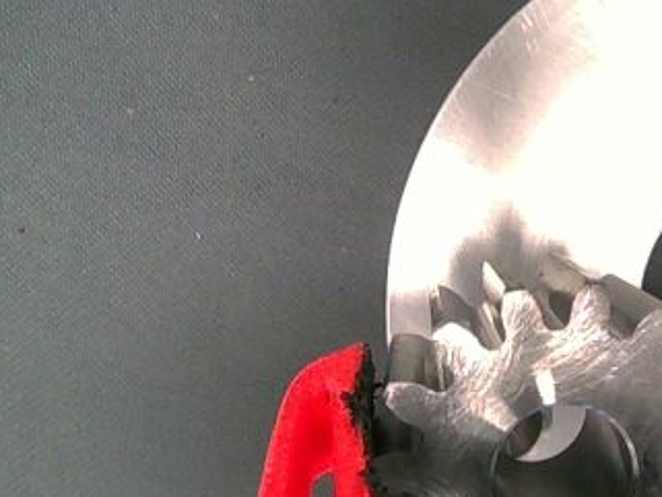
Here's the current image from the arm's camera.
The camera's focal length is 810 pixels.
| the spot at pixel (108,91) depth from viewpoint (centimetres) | 14 |
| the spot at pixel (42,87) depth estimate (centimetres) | 14 |
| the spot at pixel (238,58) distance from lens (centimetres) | 14 |
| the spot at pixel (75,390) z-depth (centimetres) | 15 |
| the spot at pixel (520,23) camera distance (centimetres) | 13 |
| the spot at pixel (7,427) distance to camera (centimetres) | 15 |
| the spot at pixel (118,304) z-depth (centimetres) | 14 |
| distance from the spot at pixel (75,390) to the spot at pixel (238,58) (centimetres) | 6 |
